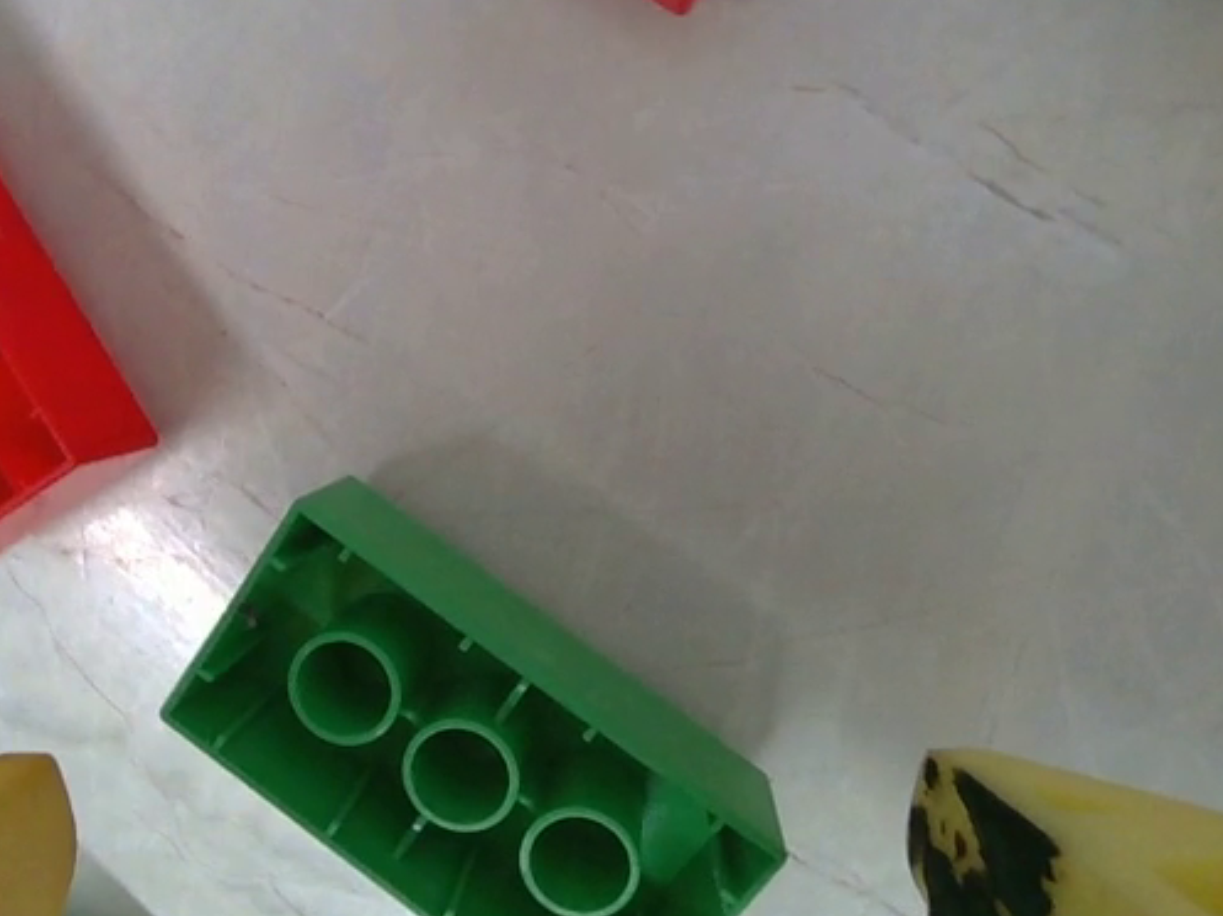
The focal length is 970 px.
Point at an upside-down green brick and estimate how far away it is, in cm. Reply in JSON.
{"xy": [471, 769], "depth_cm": 11.4}
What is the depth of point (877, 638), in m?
0.117
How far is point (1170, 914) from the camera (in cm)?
6.1
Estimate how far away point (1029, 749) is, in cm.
11.5
